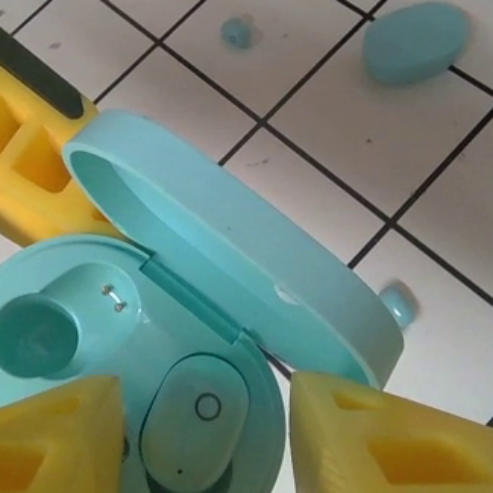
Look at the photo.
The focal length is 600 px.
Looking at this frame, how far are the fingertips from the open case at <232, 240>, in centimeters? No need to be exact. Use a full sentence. The separation between the fingertips and the open case at <232, 240> measures 3 cm.
